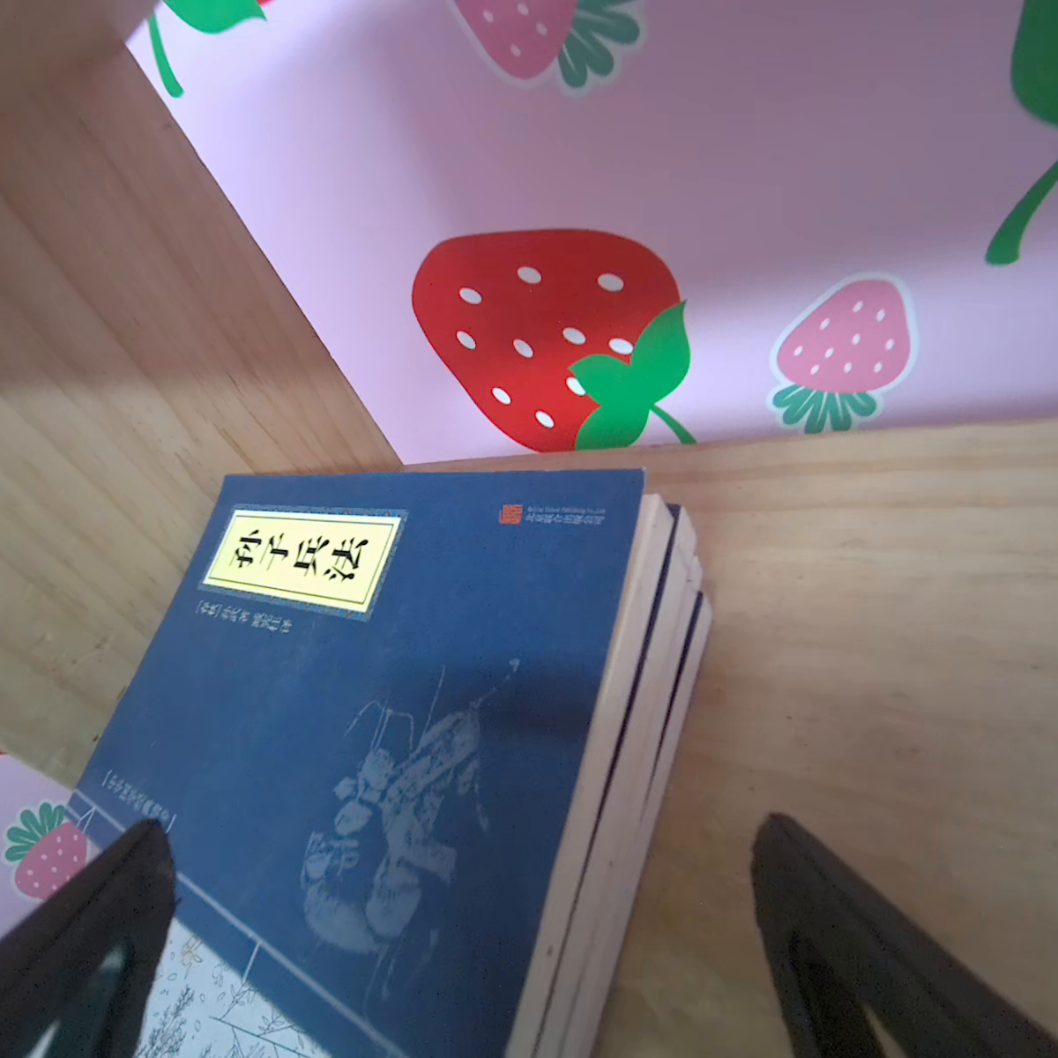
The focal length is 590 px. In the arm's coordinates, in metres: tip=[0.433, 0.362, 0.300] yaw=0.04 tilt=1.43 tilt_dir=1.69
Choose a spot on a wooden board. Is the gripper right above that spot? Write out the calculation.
Wooden board: at (1010, 674)
Where the gripper would land: (536, 936)
Gap right in the image ≈ 0.108 m
Gap up in the image ≈ 0.041 m
Image right, in the arm's axes = (cos(yaw), sin(yaw)) = (cos(0.04), sin(0.04)) = (0.999, 0.040)
Image up, in the arm's axes = (-sin(yaw), cos(yaw)) = (-0.040, 0.999)
Move = gap right × image right + gap up × image up = 0.108 × (0.999, 0.040) + 0.041 × (-0.040, 0.999) = (0.106, 0.045) m
Goal = tip + move = (0.433, 0.362) + (0.106, 0.045) = (0.539, 0.407) m
Distance to move = √(0.106² + 0.045²) = 0.115 m
Lined up (within 0.02 m)? 0.115 ≥ 0.02, so no
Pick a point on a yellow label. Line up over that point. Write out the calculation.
Yellow label: at (299, 556)
Where the gripper would land: (536, 936)
Gap right in the image ≈ -0.062 m
Gap up in the image ≈ 0.109 m
Image right, in the arm's axes = (cos(yaw), sin(yaw)) = (cos(0.04), sin(0.04)) = (0.999, 0.040)
Image up, in the arm's axes = (-sin(yaw), cos(yaw)) = (-0.040, 0.999)
Move = gap right × image right + gap up × image up = -0.062 × (0.999, 0.040) + 0.109 × (-0.040, 0.999) = (-0.066, 0.106) m
Goal = tip + move = (0.433, 0.362) + (-0.066, 0.106) = (0.367, 0.468) m
Distance to move = √((-0.066)² + 0.106²) = 0.125 m
Already lined up (within 0.02 m)? 0.125 ≥ 0.02, so no
